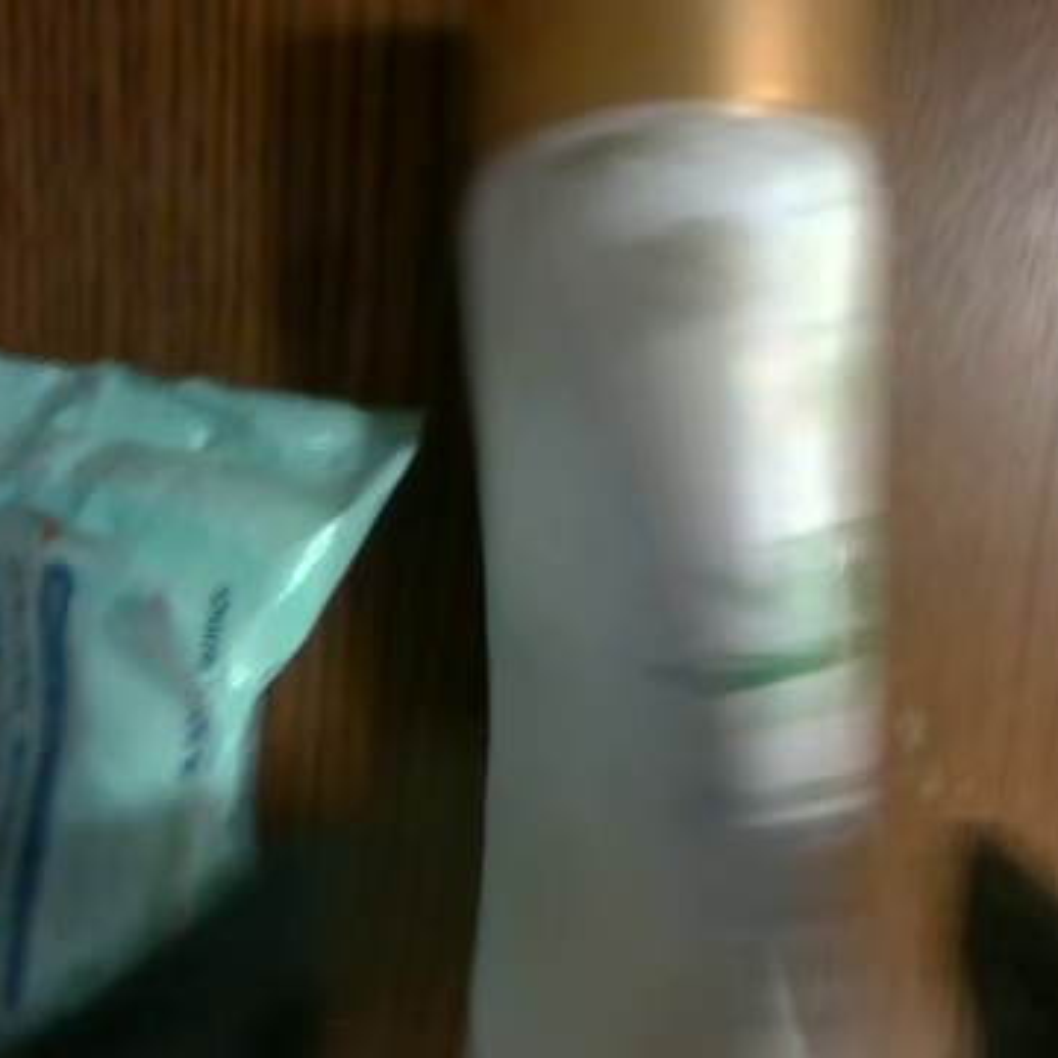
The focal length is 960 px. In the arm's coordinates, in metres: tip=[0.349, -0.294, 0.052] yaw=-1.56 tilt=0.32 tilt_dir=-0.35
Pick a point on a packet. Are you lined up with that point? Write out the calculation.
Packet: at (66, 533)
Going straight down, the gripper lands at: (606, 805)
Error right in the image ≈ -0.063 m
Error up in the image ≈ 0.032 m
Image right, in the arm's axes = (cos(yaw), sin(yaw)) = (cos(-1.56), sin(-1.56)) = (0.011, -1.000)
Image up, in the arm's axes = (-sin(yaw), cos(yaw)) = (1.000, 0.011)
Move = error right × image right + error up × image up = -0.063 × (0.011, -1.000) + 0.032 × (1.000, 0.011) = (0.031, 0.063) m
New position = tip + move = (0.349, -0.294) + (0.031, 0.063) = (0.380, -0.231) m
Distance to move = √(0.031² + 0.063²) = 0.070 m
Lined up (within 0.02 m)? 0.070 ≥ 0.02, so no
